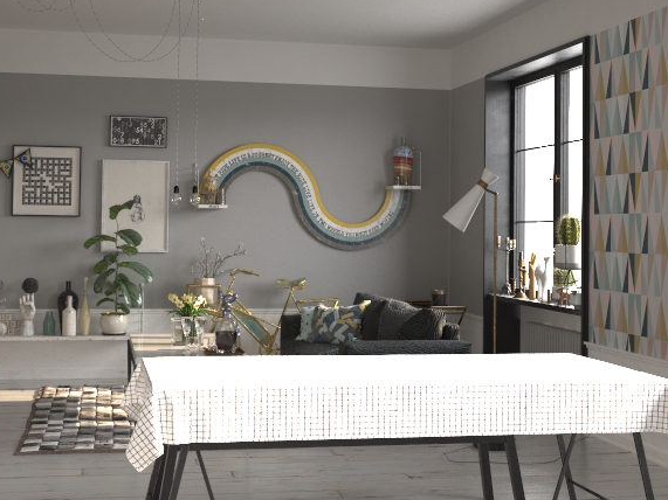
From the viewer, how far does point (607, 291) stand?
6.68 m

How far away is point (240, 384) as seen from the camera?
3502 mm

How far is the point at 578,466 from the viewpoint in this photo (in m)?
5.93

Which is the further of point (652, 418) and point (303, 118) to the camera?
point (303, 118)

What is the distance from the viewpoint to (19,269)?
8.77 metres

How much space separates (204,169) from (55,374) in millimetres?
2180

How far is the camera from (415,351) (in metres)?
6.74

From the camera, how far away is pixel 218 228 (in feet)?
30.0

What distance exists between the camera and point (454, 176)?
950 centimetres

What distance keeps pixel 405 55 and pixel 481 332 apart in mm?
2639

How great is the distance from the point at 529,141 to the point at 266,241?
8.04 ft

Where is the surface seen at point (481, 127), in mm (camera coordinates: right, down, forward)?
(1254, -1044, 8835)

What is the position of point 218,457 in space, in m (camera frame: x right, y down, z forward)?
(-0.66, 1.18, 5.94)

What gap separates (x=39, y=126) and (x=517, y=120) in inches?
160

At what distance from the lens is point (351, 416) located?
354 centimetres

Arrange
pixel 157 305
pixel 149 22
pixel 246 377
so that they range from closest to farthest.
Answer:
pixel 246 377 < pixel 149 22 < pixel 157 305

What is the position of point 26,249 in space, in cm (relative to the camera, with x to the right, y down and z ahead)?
(-264, 0, 878)

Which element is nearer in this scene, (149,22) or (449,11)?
(449,11)

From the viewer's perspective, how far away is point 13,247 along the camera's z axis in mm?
8753

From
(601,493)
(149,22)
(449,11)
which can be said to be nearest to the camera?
(601,493)

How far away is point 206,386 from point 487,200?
5.53m

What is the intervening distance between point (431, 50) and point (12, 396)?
478 centimetres

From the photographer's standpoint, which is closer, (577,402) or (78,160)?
(577,402)
